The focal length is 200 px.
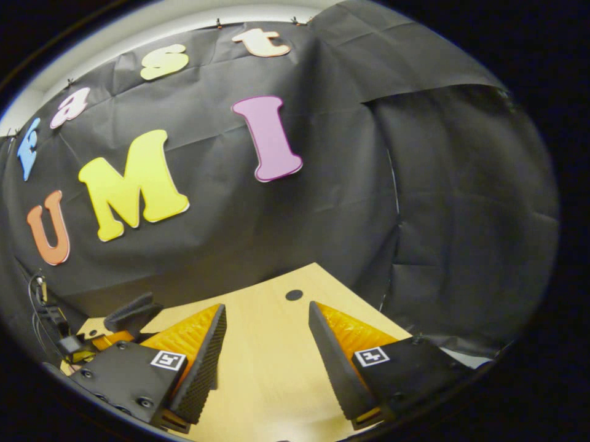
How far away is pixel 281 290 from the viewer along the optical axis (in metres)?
0.592

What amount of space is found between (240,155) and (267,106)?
0.222m

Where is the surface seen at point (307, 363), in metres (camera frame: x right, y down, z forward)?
(0.039, 0.316, 0.293)

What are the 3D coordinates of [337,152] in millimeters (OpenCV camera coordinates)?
(162, -284, 680)

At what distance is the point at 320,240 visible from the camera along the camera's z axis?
719mm

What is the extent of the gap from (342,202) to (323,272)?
11.68 inches

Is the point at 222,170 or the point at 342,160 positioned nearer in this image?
the point at 222,170

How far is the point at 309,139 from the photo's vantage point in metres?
0.630

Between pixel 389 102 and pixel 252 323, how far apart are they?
1.017 meters

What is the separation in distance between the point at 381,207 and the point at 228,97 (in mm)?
756

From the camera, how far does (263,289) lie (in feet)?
2.019

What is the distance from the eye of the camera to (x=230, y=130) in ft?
1.730

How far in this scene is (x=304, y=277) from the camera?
637mm

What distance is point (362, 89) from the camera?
0.652 m

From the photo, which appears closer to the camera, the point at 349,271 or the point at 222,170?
the point at 222,170

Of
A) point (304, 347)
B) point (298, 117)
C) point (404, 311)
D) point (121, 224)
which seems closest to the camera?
point (304, 347)

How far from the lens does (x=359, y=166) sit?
717mm
